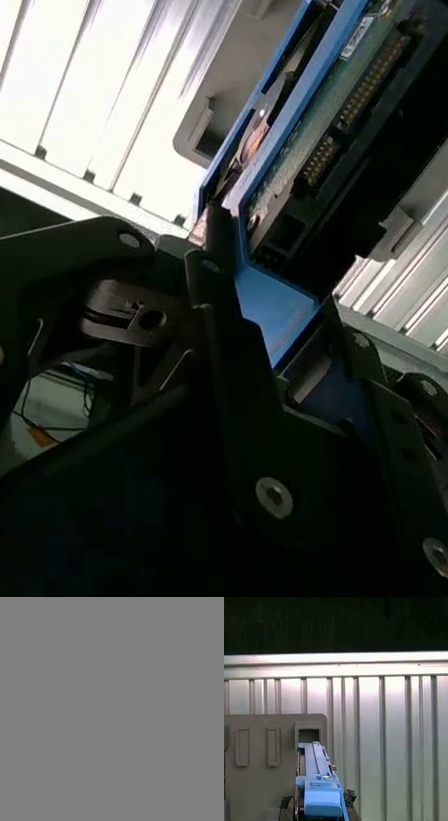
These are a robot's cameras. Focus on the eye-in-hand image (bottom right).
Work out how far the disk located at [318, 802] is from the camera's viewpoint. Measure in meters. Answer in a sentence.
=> The disk located at [318, 802] appears at a camera distance of 0.132 meters.
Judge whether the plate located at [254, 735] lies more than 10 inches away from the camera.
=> yes
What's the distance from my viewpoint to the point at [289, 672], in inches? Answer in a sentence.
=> The camera sees the point at [289, 672] at a depth of 15.5 inches.
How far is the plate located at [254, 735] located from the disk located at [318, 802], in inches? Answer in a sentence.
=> The segment joining the plate located at [254, 735] and the disk located at [318, 802] has a length of 10.8 inches.
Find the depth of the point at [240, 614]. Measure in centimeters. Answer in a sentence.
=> The z-distance from the camera to the point at [240, 614] is 114.0 centimeters.
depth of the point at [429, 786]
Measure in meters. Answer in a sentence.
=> The distance from the camera to the point at [429, 786] is 0.428 meters.
